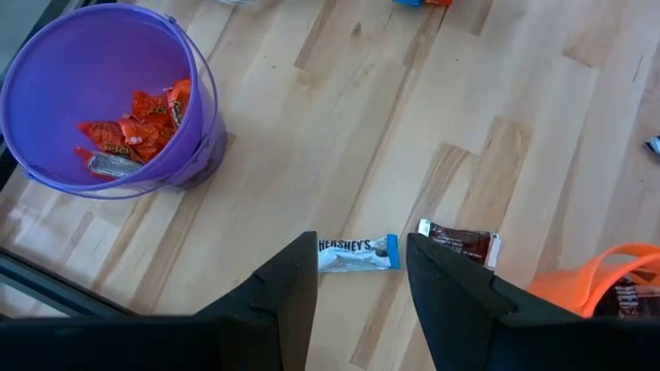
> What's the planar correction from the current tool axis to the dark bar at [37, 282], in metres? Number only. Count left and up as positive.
(0.291, -0.136)
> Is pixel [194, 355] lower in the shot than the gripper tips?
yes
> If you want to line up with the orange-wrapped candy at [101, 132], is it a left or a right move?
left
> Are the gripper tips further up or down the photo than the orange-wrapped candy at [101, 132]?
down
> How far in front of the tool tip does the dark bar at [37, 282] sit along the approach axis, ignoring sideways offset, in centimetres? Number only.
16.7
